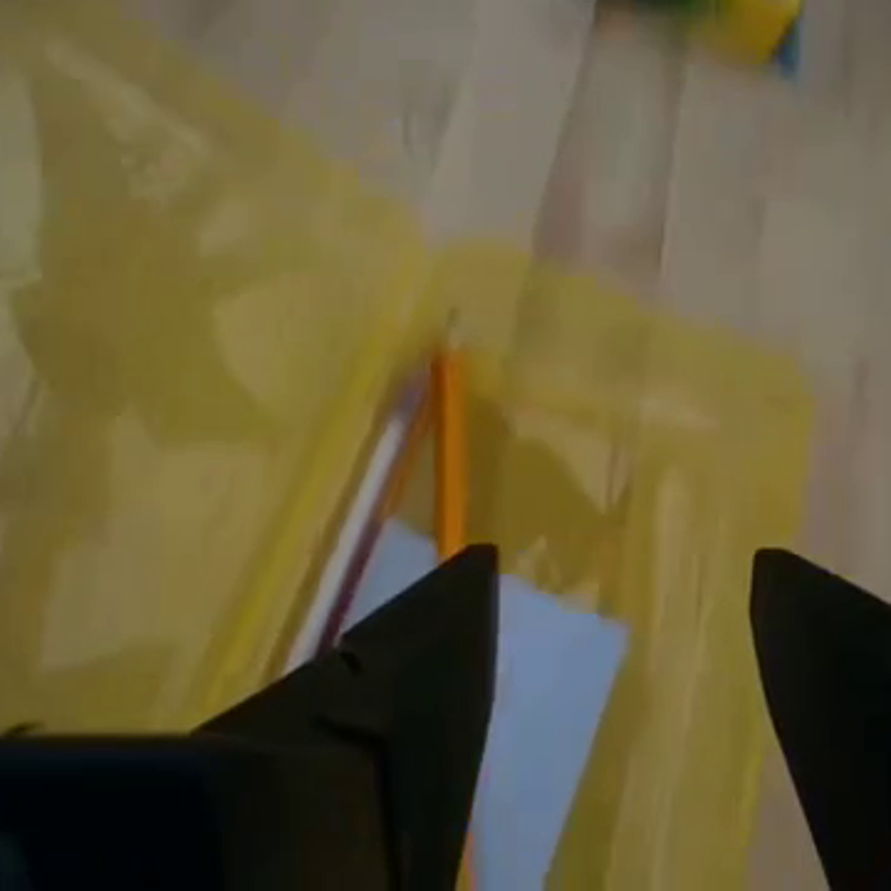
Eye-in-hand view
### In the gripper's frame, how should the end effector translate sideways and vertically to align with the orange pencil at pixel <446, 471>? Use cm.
left: 4.6, down: 3.3

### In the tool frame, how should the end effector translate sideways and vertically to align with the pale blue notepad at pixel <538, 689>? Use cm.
left: 1.8, down: 8.8

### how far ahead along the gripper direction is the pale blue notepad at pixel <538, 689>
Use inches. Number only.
3.9

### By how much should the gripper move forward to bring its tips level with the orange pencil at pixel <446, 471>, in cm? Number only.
13.0

